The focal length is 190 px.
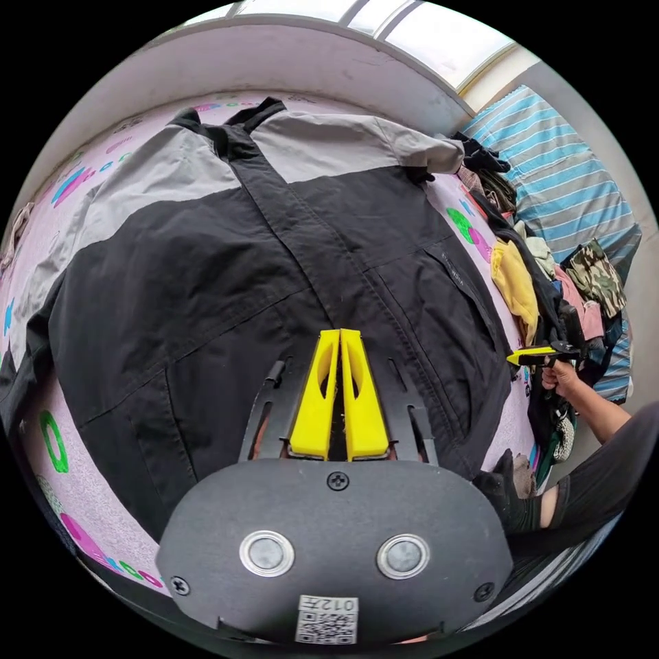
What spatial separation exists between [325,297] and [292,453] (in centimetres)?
15.8

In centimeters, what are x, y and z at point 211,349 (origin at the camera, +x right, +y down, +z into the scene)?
(-10.6, 1.3, 14.8)

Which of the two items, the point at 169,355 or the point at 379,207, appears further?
the point at 379,207

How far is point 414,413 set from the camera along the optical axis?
7.2cm

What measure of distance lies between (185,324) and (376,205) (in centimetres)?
31.4

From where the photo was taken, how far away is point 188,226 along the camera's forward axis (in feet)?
0.521

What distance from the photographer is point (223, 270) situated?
166mm

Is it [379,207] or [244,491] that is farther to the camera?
[379,207]

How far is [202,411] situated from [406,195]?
0.449 meters

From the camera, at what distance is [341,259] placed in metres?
0.215

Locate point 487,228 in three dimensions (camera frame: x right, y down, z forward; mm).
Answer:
(609, -419, 546)

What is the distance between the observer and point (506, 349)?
1.070 feet

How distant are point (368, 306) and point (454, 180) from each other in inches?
35.51

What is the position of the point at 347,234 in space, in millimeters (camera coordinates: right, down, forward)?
(20, -131, 232)

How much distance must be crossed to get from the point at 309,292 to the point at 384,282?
9.6 centimetres

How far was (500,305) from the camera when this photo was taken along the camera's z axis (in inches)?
15.48

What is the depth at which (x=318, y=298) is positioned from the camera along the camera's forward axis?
19.3cm

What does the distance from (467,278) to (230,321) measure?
40.1 cm

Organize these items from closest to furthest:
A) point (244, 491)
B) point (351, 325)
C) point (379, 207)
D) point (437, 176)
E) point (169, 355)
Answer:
point (244, 491), point (169, 355), point (351, 325), point (379, 207), point (437, 176)

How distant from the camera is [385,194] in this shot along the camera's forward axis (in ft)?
0.938

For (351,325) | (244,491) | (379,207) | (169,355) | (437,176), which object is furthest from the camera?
(437,176)

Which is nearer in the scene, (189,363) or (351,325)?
(189,363)

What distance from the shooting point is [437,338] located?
0.236 m
